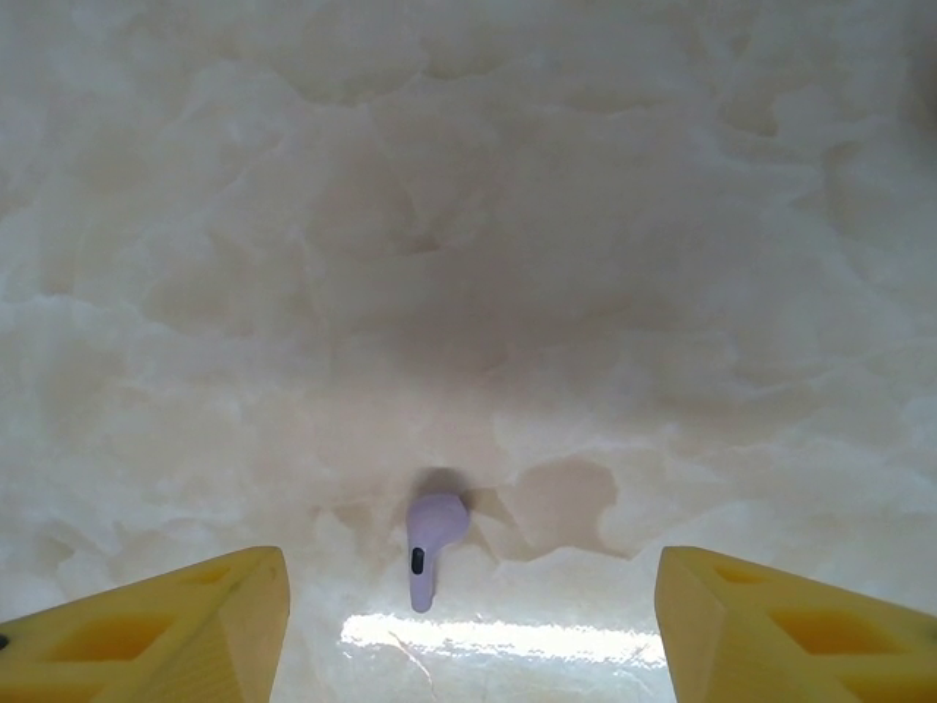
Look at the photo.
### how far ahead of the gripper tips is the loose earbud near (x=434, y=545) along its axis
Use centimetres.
4.1cm

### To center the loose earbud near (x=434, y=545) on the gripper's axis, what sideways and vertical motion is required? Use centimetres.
left: 0.9cm and down: 3.3cm

